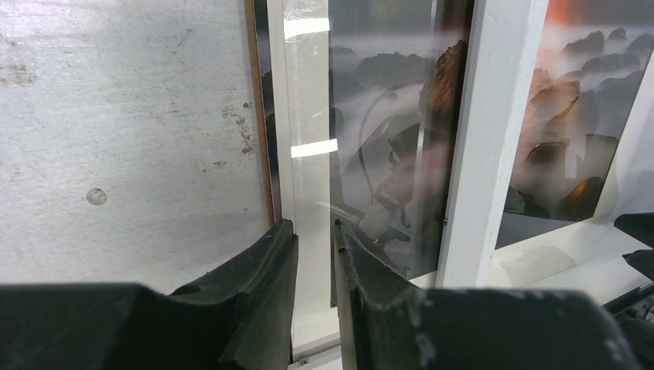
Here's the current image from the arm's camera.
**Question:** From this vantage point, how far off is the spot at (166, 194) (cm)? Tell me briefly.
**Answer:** About 13.8 centimeters.

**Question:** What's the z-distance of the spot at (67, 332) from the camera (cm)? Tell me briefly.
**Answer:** I'd say 3.1 centimeters.

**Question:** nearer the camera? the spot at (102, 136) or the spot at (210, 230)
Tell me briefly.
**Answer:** The spot at (102, 136).

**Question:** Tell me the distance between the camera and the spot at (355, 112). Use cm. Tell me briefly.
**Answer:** It's 15.8 centimeters away.

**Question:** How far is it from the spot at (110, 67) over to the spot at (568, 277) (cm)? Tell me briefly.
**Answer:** It's about 39.4 centimeters.

